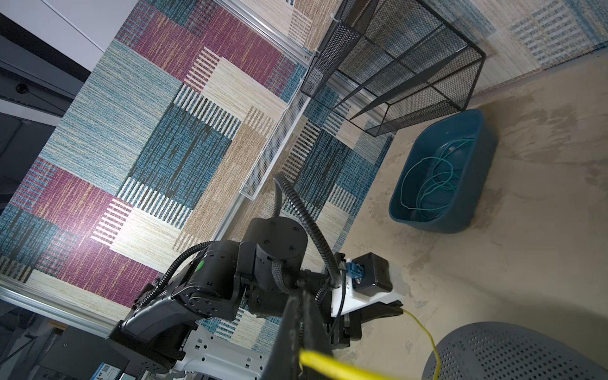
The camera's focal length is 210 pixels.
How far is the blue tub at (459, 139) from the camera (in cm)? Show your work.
Physical span ≈ 17.0 cm
Edges: (409, 155), (484, 182)
Span in the image = √((484 - 409)² + (182 - 155)²) = 80 px
Distance = focal length × physical span / span in the image = 210 × 17.0 / 80 = 44.6 cm
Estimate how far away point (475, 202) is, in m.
0.387
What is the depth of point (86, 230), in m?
0.644
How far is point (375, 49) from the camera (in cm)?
59.3
